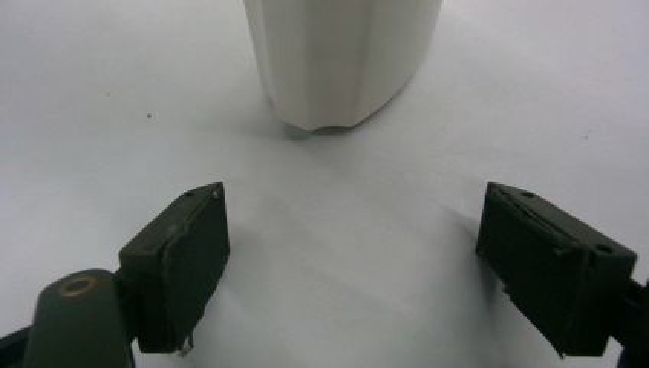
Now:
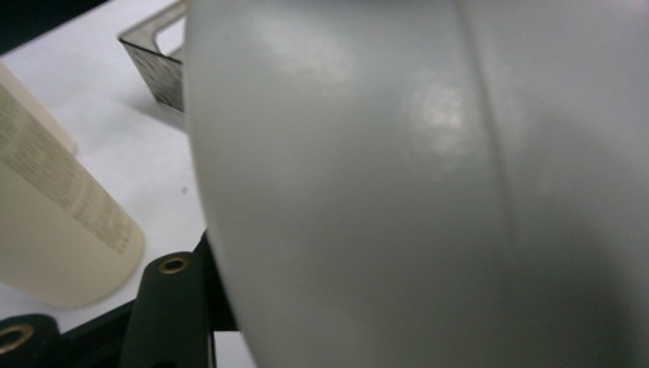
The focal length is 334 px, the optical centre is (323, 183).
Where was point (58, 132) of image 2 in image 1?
out of view
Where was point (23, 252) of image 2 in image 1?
out of view
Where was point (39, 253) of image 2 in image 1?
out of view
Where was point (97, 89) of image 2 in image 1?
out of view
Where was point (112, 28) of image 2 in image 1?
out of view
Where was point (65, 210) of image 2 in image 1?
out of view
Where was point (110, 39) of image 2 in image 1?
out of view
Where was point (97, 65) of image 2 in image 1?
out of view
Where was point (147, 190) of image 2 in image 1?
out of view
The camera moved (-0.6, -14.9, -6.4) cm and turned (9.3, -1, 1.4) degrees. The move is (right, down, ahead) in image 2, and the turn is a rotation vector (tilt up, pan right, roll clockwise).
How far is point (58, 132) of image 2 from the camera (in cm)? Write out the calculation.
Match in image 1: out of view, so can't triangulate
Depth ≈ 32.2 cm
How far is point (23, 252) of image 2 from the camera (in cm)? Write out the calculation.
Match in image 1: out of view, so can't triangulate
Depth ≈ 18.4 cm
